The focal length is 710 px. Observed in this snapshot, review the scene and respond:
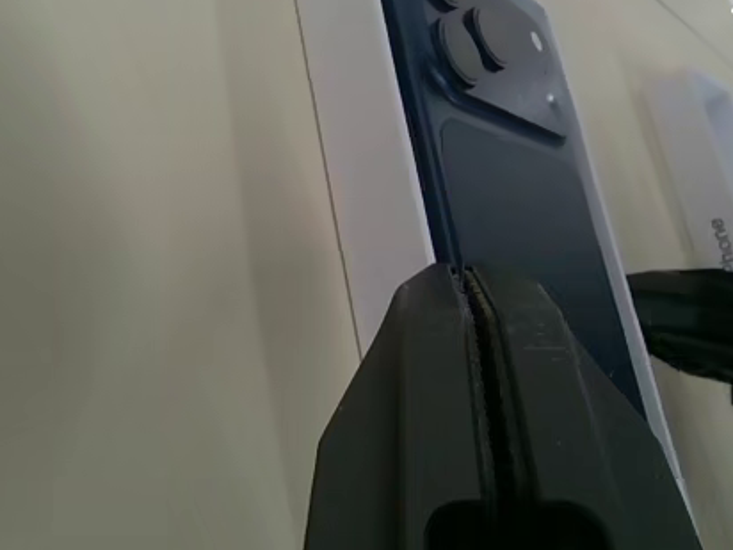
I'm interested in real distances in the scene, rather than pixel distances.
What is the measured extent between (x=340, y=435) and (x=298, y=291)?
6.4 cm

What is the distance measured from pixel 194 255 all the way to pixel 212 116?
0.089 feet

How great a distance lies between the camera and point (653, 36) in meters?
0.405

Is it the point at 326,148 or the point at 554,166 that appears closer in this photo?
the point at 326,148

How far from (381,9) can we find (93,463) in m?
0.098

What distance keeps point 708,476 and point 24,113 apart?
26.5 centimetres

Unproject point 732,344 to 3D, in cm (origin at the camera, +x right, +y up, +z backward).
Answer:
(11.1, -2.1, -20.9)

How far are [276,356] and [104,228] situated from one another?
35 mm

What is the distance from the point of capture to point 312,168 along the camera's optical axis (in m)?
0.142

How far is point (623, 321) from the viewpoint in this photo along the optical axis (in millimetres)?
180

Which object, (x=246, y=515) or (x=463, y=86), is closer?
(x=246, y=515)

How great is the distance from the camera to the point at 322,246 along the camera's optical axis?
0.450 feet

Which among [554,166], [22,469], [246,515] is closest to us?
[22,469]

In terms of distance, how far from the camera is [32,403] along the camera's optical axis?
0.089m

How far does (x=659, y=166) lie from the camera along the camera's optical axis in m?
0.333

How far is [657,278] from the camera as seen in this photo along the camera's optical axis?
0.215m

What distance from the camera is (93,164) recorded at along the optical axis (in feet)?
0.340

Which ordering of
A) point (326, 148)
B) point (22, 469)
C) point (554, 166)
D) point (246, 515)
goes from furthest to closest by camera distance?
point (554, 166), point (326, 148), point (246, 515), point (22, 469)

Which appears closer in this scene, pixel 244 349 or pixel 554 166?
pixel 244 349

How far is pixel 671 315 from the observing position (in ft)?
0.689

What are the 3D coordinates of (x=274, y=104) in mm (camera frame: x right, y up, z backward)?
(-18, 34, -138)

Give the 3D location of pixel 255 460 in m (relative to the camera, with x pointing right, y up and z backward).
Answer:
(-0.017, -0.028, -0.111)

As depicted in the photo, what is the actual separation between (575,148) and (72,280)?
140 millimetres
